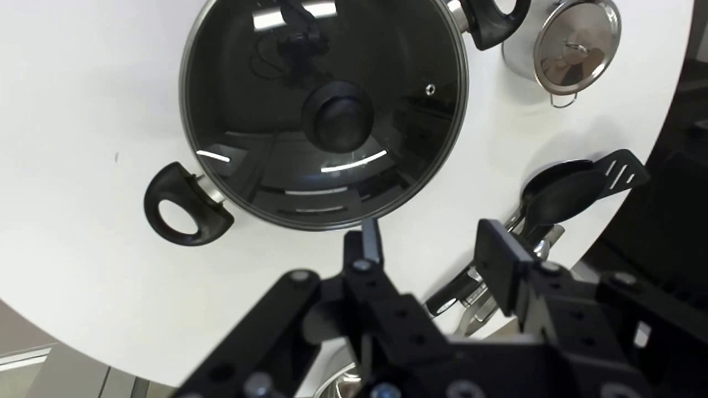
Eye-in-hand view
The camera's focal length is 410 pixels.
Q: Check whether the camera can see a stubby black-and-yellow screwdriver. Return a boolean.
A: False
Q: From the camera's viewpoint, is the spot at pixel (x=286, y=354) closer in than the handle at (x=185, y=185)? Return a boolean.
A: True
